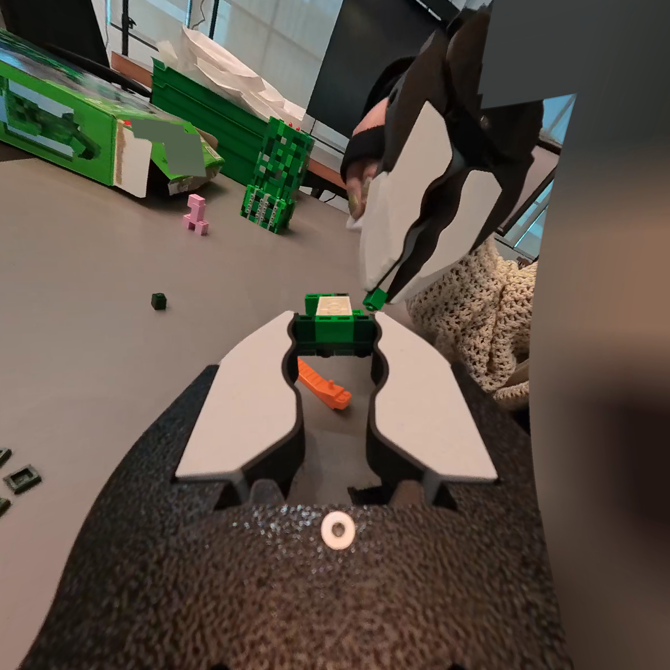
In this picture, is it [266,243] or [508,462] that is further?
[266,243]

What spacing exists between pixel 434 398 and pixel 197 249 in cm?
31.7

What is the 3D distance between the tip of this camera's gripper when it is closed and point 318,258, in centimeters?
33.9

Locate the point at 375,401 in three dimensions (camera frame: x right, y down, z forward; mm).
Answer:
(12, 19, 80)

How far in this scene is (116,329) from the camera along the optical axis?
186 millimetres

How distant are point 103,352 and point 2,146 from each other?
32.9 cm

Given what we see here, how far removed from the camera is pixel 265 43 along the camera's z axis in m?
3.09

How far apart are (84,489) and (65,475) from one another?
10mm

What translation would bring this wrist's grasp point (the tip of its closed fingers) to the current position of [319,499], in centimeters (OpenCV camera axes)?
(-0.9, 10.2, 1.4)

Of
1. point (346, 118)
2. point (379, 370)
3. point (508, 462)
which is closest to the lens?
point (508, 462)

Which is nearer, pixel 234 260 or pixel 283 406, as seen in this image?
pixel 283 406

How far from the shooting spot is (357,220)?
16.8cm

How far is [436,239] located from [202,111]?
2.098 feet

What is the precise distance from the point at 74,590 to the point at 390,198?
6.06 inches

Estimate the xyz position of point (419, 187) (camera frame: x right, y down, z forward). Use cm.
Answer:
(4.1, -7.2, 13.8)

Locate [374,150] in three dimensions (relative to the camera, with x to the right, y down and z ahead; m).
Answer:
(0.021, -0.096, 0.147)

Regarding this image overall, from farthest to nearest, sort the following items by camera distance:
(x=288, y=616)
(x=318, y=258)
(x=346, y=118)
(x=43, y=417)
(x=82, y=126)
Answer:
(x=346, y=118) → (x=318, y=258) → (x=82, y=126) → (x=43, y=417) → (x=288, y=616)

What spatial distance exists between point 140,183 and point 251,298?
196 mm

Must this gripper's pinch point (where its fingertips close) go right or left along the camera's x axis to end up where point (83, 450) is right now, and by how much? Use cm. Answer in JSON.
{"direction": "left", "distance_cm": 11.4}

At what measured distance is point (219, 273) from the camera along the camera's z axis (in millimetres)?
295

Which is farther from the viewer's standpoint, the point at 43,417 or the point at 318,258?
the point at 318,258

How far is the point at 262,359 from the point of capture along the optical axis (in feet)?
0.31

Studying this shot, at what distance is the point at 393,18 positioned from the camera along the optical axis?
6.910 ft

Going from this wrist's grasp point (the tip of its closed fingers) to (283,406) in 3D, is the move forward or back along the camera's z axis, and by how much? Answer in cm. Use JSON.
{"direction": "back", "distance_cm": 6.5}

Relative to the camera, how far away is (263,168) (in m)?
0.43

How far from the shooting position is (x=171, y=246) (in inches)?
11.64

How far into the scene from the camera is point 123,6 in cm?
122.1
